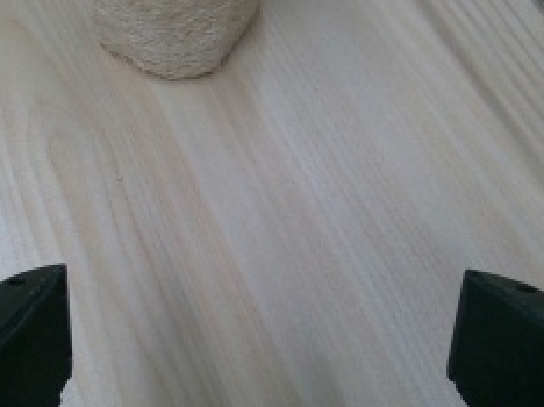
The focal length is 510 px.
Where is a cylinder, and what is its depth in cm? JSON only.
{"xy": [177, 24], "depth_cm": 14.9}
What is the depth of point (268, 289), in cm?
14.9
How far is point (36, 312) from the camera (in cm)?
7.9
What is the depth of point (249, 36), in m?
0.175
